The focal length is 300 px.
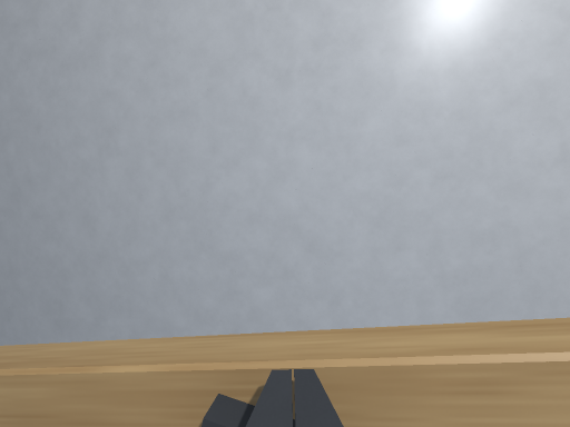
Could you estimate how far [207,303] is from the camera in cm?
83.2

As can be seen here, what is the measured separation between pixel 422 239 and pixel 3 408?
731mm

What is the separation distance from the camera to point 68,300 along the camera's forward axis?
0.92 m

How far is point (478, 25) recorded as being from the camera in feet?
2.17

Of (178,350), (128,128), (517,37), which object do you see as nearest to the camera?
(178,350)

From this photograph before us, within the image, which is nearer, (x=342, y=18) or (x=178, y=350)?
(x=178, y=350)

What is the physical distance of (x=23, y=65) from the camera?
885 mm

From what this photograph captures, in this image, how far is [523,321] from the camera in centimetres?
12.6

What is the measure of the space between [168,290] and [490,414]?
2.812 ft

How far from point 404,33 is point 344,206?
0.41 metres

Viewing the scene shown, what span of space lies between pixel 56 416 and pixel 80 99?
951 mm

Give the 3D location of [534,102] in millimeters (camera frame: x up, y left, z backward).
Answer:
(237, -535, -651)

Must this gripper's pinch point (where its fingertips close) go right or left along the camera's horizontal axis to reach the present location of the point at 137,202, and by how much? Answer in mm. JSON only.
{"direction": "left", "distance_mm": 415}

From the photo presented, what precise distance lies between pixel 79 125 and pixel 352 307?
903 mm

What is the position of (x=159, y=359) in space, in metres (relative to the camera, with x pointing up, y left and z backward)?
(-0.066, 0.057, -0.137)

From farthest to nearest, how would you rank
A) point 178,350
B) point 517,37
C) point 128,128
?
point 128,128, point 517,37, point 178,350

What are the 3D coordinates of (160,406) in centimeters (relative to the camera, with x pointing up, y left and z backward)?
(-8.4, 5.4, -13.2)

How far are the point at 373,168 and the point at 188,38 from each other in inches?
22.76

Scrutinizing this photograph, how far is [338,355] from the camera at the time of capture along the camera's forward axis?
0.12m

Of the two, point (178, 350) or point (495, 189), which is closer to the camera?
point (178, 350)

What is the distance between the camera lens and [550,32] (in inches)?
25.04

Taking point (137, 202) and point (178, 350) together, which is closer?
point (178, 350)

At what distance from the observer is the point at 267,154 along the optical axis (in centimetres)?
76.9

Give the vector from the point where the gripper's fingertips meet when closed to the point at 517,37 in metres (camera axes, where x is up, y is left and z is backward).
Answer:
(0.439, -0.492, -0.533)

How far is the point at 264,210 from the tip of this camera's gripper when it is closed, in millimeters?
673

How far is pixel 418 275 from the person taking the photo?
72.3 cm
